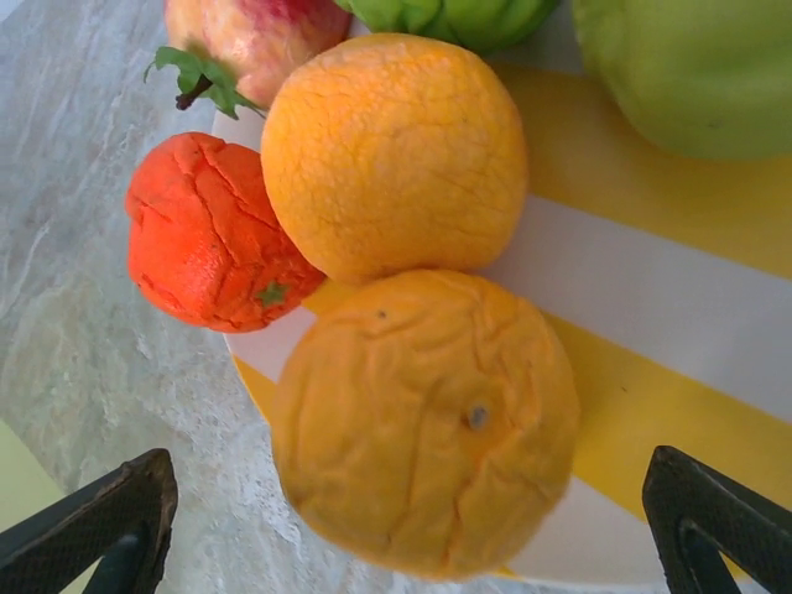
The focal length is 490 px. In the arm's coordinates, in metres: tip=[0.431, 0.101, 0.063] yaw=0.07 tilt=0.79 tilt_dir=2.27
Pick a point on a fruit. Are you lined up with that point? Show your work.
Fruit: pixel (427, 427)
Where the gripper would land if lowered vertically: (411, 474)
Error right in the image ≈ 0.009 m
Error up in the image ≈ 0.010 m
Image right, in the arm's axes = (cos(yaw), sin(yaw)) = (cos(0.07), sin(0.07)) = (0.998, 0.070)
Image up, in the arm's axes = (-sin(yaw), cos(yaw)) = (-0.070, 0.998)
Move = error right * image right + error up * image up = 0.009 * (0.998, 0.070) + 0.010 * (-0.070, 0.998) = (0.008, 0.011) m
Goal = tip + move = (0.431, 0.101) + (0.008, 0.011) = (0.439, 0.112) m
Distance to move = sqrt(0.008^2 + 0.011^2) = 0.014 m
Lined up (within 0.02 m)? 0.014 < 0.02, so yes
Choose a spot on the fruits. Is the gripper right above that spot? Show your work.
Fruits: pixel (395, 149)
Where the gripper would land if lowered vertically: (411, 474)
Error right in the image ≈ 0.003 m
Error up in the image ≈ 0.062 m
Image right, in the arm's axes = (cos(yaw), sin(yaw)) = (cos(0.07), sin(0.07)) = (0.998, 0.070)
Image up, in the arm's axes = (-sin(yaw), cos(yaw)) = (-0.070, 0.998)
Move = error right * image right + error up * image up = 0.003 * (0.998, 0.070) + 0.062 * (-0.070, 0.998) = (-0.001, 0.062) m
Goal = tip + move = (0.431, 0.101) + (-0.001, 0.062) = (0.430, 0.163) m
Distance to move = sqrt((-0.001)^2 + 0.062^2) = 0.062 m
Lined up (within 0.02 m)? 0.062 >= 0.02, so no
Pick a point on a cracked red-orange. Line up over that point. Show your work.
Cracked red-orange: pixel (210, 235)
Where the gripper would land if lowered vertically: (411, 474)
Error right in the image ≈ -0.058 m
Error up in the image ≈ 0.056 m
Image right, in the arm's axes = (cos(yaw), sin(yaw)) = (cos(0.07), sin(0.07)) = (0.998, 0.070)
Image up, in the arm's axes = (-sin(yaw), cos(yaw)) = (-0.070, 0.998)
Move = error right * image right + error up * image up = -0.058 * (0.998, 0.070) + 0.056 * (-0.070, 0.998) = (-0.062, 0.052) m
Goal = tip + move = (0.431, 0.101) + (-0.062, 0.052) = (0.369, 0.153) m
Distance to move = sqrt((-0.062)^2 + 0.052^2) = 0.081 m
Lined up to begin with (within 0.02 m)? 0.081 >= 0.02, so no
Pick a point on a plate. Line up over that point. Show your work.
Plate: pixel (655, 297)
Where the gripper would land if lowered vertically: (411, 474)
Error right in the image ≈ 0.043 m
Error up in the image ≈ 0.038 m
Image right, in the arm's axes = (cos(yaw), sin(yaw)) = (cos(0.07), sin(0.07)) = (0.998, 0.070)
Image up, in the arm's axes = (-sin(yaw), cos(yaw)) = (-0.070, 0.998)
Move = error right * image right + error up * image up = 0.043 * (0.998, 0.070) + 0.038 * (-0.070, 0.998) = (0.040, 0.041) m
Goal = tip + move = (0.431, 0.101) + (0.040, 0.041) = (0.471, 0.142) m
Distance to move = sqrt(0.040^2 + 0.041^2) = 0.057 m
Lined up to begin with (within 0.02 m)? 0.057 >= 0.02, so no
